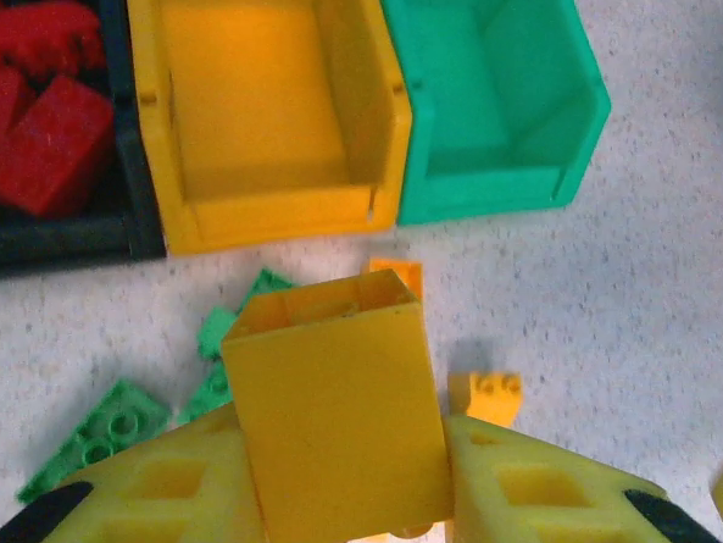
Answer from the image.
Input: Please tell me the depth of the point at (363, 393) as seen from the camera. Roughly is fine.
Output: 7 centimeters.
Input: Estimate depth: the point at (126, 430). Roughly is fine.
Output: 22 centimeters.
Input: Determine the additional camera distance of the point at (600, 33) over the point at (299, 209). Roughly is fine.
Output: 14 centimeters.
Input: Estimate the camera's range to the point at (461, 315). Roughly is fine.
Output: 30 centimeters.
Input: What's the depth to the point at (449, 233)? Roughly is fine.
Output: 31 centimeters.
